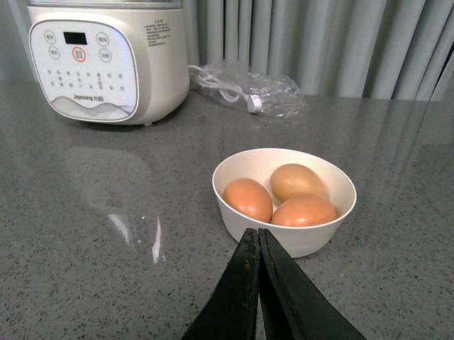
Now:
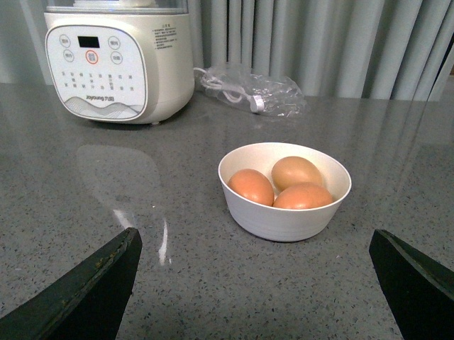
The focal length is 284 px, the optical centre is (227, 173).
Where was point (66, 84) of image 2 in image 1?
[52, 83]
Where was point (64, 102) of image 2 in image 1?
[50, 102]
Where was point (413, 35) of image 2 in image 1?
[416, 32]
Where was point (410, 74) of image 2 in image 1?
[412, 73]
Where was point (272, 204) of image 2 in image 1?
[271, 218]
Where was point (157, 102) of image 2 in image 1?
[149, 102]
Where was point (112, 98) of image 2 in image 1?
[101, 98]
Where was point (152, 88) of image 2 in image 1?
[143, 87]
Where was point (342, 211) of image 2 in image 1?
[345, 223]
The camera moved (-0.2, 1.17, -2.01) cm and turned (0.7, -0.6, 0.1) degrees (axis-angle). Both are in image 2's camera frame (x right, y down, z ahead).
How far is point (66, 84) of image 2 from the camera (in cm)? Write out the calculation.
In image 1: (52, 83)
Lens distortion: small
With the camera's turn undone = (52, 83) rotated by (-0.7, 0.6, -0.1) degrees = (57, 88)
Shift in x = 57 - 66 = -9 px, too small to triangulate
Estimated depth: about 41.7 cm
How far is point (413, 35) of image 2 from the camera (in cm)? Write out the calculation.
In image 1: (416, 32)
Lens distortion: small
With the camera's turn undone = (416, 32) rotated by (-0.7, 0.6, -0.1) degrees = (419, 35)
Shift in x = 419 - 413 = 6 px, too small to triangulate
Estimated depth: about 58.3 cm
